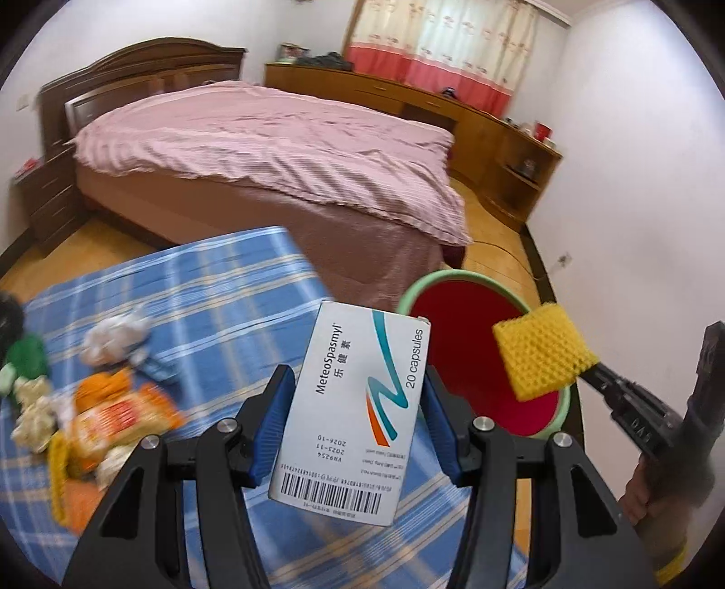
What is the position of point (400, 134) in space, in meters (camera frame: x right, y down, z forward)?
(0.207, -0.834, 1.219)

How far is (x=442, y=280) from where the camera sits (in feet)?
1.14

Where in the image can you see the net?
(541,351)

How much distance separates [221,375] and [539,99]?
3.38 m

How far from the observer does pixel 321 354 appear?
0.350 feet

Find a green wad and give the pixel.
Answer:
[25, 357]

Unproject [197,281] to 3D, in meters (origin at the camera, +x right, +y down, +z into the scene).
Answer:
(-0.191, -0.022, 0.290)

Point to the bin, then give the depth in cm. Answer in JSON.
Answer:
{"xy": [461, 354], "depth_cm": 44.1}

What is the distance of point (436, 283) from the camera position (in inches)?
13.63

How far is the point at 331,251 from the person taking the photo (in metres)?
0.74

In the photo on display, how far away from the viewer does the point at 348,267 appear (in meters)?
0.75

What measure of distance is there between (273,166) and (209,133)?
443 mm

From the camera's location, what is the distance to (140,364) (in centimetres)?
19.4

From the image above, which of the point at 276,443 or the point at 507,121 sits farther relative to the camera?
the point at 507,121

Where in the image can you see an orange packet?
(118, 412)

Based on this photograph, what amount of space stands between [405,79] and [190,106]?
229.1cm

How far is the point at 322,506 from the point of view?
75 mm

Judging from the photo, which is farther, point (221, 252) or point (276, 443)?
point (221, 252)

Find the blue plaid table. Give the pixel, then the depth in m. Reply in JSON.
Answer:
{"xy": [217, 290], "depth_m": 0.290}

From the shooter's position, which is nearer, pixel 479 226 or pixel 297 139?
pixel 297 139

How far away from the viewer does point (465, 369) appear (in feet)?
1.49

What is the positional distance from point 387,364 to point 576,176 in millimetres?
2071

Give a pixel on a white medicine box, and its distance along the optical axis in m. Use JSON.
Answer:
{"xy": [354, 407], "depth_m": 0.096}
